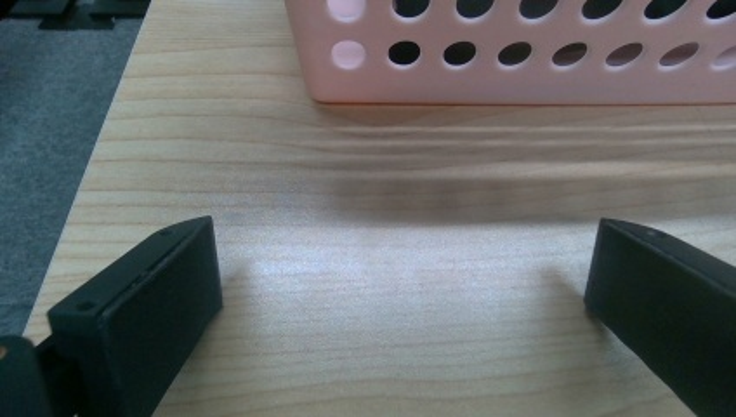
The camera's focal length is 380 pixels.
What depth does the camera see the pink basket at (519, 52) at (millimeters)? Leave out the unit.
114
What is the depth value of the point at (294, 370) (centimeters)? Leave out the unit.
9.0
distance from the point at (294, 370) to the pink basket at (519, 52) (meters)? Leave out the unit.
0.111
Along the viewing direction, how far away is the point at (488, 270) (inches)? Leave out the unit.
4.0
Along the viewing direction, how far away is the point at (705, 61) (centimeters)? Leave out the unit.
11.4
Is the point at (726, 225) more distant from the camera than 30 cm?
no
